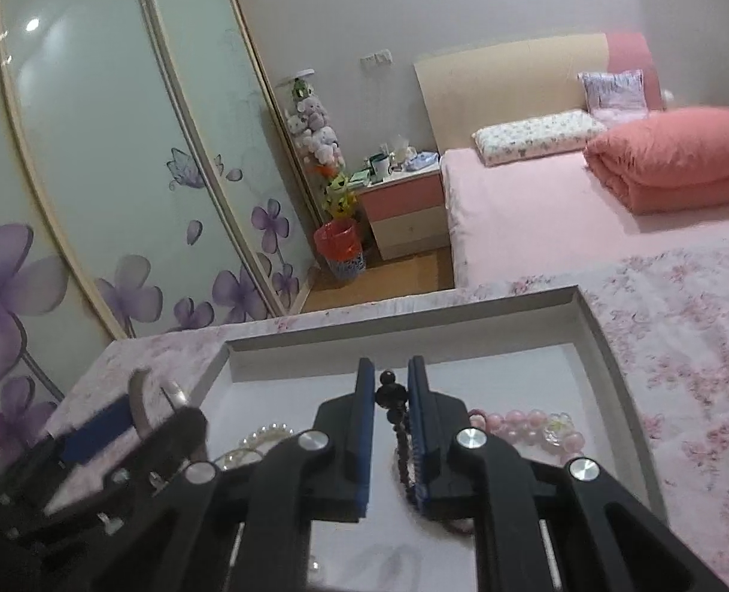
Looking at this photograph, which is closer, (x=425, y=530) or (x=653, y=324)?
(x=425, y=530)

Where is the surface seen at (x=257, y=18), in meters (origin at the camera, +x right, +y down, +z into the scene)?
(-0.713, -1.712, 1.750)

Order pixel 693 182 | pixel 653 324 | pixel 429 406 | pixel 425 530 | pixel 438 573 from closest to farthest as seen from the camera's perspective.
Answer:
1. pixel 429 406
2. pixel 438 573
3. pixel 425 530
4. pixel 653 324
5. pixel 693 182

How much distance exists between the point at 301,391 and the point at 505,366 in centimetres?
16.9

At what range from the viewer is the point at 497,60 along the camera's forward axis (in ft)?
5.372

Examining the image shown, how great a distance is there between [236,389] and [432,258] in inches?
68.51

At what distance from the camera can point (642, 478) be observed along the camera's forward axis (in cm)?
12.7

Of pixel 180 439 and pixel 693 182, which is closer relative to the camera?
pixel 180 439

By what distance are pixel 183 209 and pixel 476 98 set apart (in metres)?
1.609

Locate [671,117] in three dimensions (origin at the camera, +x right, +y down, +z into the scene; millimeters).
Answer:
(1024, -595, 798)

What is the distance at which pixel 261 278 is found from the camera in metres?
1.709

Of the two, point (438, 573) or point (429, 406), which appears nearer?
point (429, 406)

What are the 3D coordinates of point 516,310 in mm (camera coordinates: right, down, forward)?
(117, 12, 268)

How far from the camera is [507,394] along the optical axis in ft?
0.764

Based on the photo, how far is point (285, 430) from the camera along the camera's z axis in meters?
0.266

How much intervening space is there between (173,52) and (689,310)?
179.6 centimetres

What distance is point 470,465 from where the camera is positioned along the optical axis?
0.071 meters

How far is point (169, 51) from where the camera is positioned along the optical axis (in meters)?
1.147

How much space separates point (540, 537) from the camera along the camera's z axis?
0.155 feet

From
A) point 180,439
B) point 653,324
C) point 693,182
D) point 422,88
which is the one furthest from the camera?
point 422,88

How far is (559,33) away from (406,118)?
1.099 metres

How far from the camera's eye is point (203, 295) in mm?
1358

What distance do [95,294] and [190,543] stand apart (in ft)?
3.492
